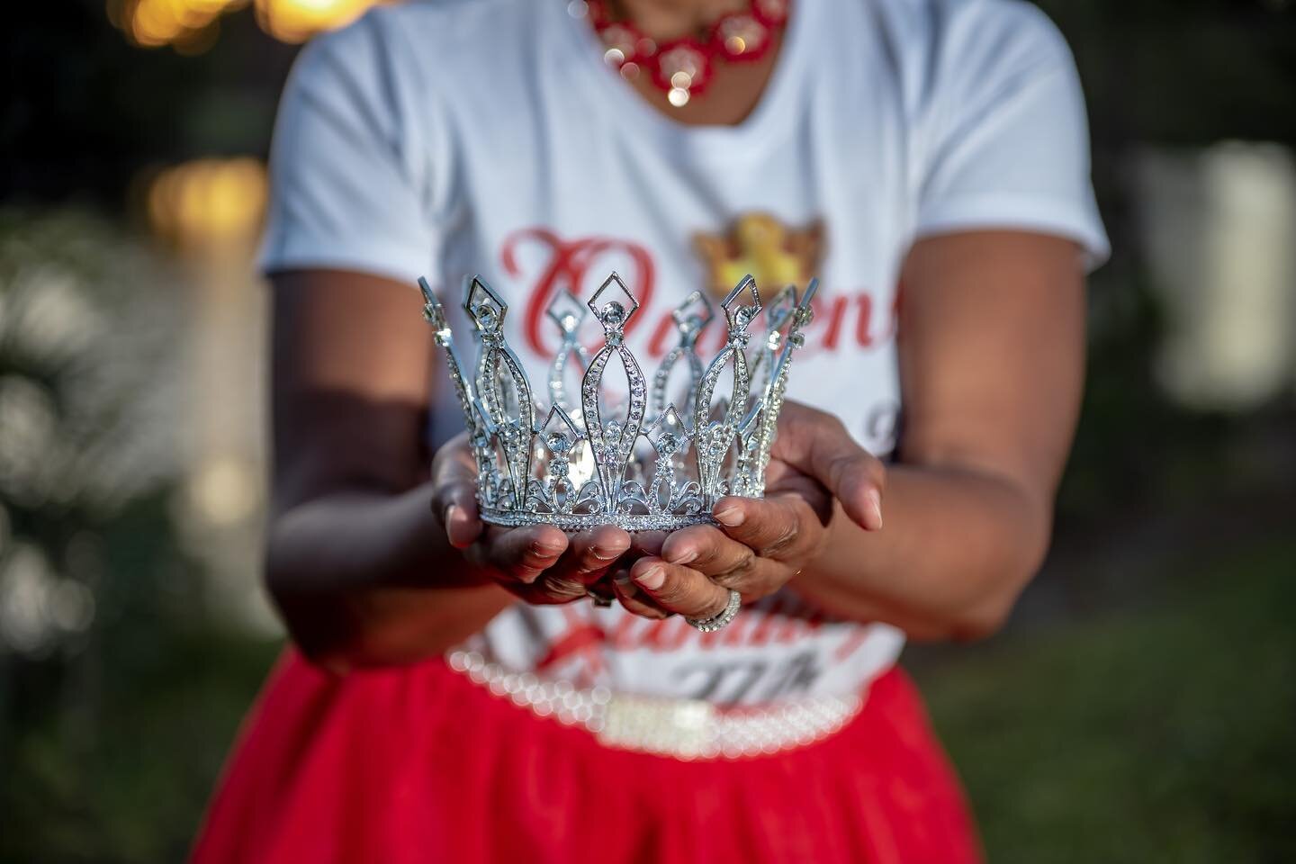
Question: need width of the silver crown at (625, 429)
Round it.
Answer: About 14 cm

